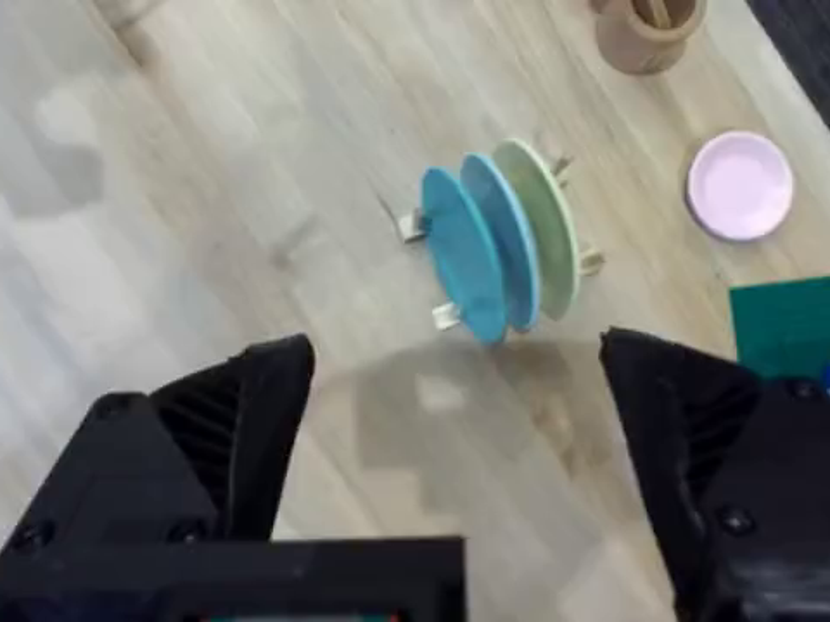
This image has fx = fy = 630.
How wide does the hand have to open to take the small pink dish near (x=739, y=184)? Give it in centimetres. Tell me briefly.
Around 8.2 centimetres across.
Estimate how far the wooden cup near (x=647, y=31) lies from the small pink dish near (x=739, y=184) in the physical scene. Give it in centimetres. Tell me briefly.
~13.4 centimetres
